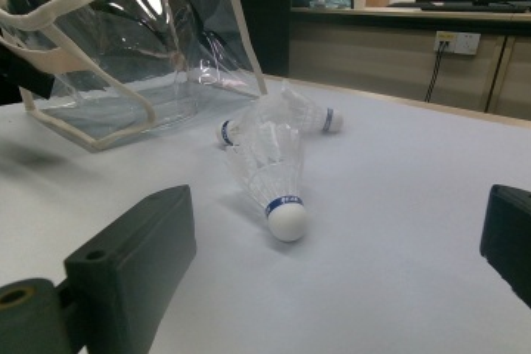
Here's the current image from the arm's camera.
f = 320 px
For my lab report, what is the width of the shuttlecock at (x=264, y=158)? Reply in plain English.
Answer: The width of the shuttlecock at (x=264, y=158) is 44 millimetres.
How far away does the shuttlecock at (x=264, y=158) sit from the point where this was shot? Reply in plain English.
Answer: Looking through the camera, the shuttlecock at (x=264, y=158) is about 222 millimetres away.
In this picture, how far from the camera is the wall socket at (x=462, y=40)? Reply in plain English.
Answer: In this image, the depth of the wall socket at (x=462, y=40) is roughly 1342 millimetres.
